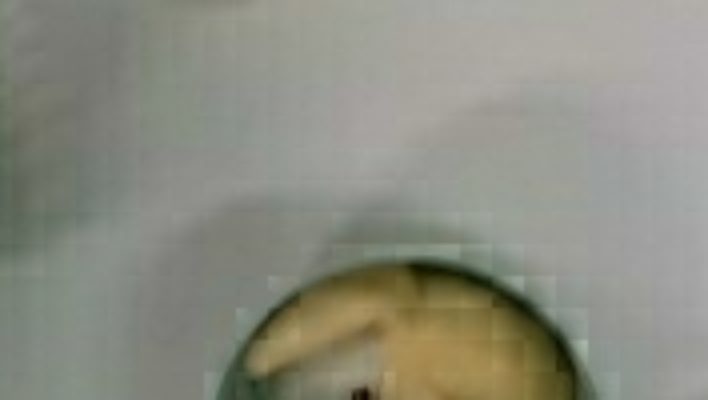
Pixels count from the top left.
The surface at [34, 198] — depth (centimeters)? 41.0 centimeters
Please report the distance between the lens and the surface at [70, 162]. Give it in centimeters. 41.0 centimeters
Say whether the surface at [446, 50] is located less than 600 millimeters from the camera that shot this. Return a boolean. True
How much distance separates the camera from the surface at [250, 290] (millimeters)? 409 millimeters
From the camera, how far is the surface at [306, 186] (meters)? 0.408 meters
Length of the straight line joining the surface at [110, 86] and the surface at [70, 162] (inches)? 1.1 inches
